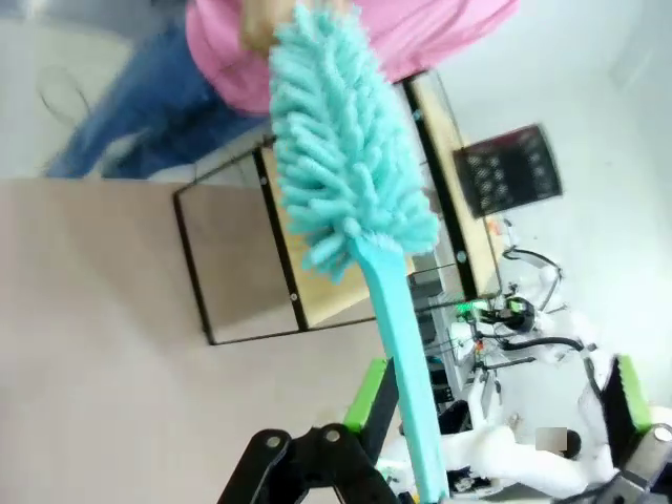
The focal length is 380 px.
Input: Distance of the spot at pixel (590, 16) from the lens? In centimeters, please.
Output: approximately 171cm
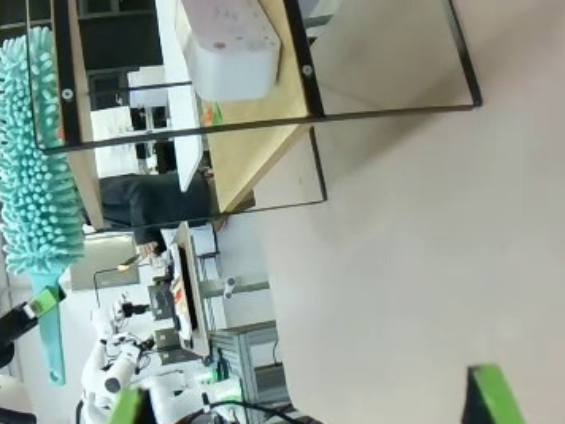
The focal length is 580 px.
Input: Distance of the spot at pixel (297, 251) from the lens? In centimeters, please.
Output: approximately 102cm
